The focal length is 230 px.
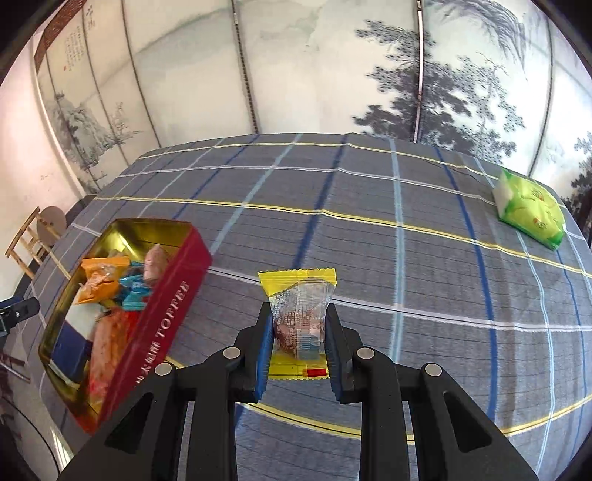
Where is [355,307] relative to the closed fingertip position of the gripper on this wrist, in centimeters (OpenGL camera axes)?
(5.0, -1.3, -6.1)

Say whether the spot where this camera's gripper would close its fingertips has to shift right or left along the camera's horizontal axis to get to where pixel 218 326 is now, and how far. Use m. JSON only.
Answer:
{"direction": "left", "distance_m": 0.072}

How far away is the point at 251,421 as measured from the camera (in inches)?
5.24

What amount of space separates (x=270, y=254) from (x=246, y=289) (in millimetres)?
48

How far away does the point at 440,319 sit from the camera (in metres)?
0.17

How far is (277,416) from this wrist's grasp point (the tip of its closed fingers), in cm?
8.7

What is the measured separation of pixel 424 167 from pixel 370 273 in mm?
262

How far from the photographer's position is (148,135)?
78.3cm

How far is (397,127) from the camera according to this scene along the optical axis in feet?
1.69

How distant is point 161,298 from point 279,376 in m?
0.13

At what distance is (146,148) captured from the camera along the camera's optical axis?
2.812 ft

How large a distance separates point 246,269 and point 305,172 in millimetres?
199

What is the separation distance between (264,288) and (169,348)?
0.457ft

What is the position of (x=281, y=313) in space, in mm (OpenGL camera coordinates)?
(-7, -30, -105)

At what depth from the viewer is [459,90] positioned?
0.36 metres

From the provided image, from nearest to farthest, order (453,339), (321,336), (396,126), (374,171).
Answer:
(321,336)
(453,339)
(374,171)
(396,126)

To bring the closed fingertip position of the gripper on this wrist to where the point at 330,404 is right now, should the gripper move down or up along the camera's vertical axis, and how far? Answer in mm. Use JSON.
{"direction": "down", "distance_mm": 76}

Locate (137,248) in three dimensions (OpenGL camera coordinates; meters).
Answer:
(-0.233, 0.003, -0.275)

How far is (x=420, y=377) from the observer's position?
61 mm

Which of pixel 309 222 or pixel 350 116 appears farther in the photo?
pixel 350 116

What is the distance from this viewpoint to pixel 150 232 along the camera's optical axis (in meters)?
0.26

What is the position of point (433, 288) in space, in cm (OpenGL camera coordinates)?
(13.3, -3.6, -19.0)

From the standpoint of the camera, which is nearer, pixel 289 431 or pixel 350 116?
pixel 289 431

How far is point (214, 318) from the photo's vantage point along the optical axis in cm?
19.7

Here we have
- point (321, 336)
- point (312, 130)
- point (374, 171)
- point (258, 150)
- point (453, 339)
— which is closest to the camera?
point (321, 336)

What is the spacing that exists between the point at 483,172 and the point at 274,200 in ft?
1.38

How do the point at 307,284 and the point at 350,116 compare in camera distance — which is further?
the point at 350,116
